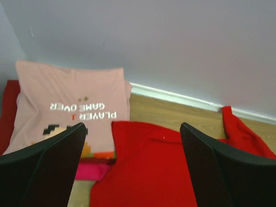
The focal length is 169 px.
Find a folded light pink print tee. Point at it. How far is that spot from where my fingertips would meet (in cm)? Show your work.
Where the fingertips would meet: pixel (131, 126), depth ≈ 14.9 cm
Folded light pink print tee: pixel (68, 101), depth ≈ 35.6 cm
Ahead = object depth - fingertip depth = 35.6 - 14.9 = 20.7 cm
Right of the fingertips ≈ -14.2 cm
Down from the fingertips ≈ -2.7 cm
Total distance = √(ahead² + right² + down²) = √(20.7² + (-14.2)² + (-2.7)²) = 25.2 cm
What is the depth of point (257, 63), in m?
0.432
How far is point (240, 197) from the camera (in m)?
0.064
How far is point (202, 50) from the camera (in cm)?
41.5
